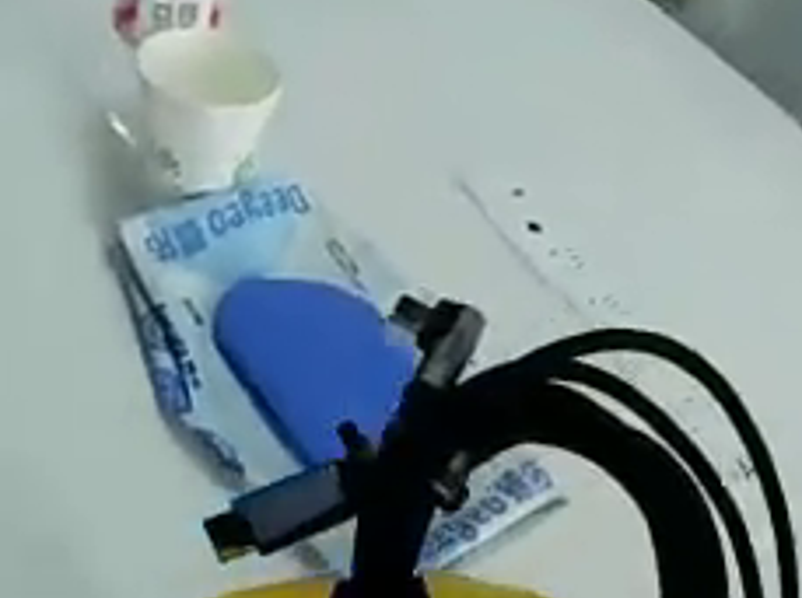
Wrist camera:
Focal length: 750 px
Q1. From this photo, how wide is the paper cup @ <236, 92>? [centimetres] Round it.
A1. approximately 6 cm

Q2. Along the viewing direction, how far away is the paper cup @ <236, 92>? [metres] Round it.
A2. approximately 0.36 m

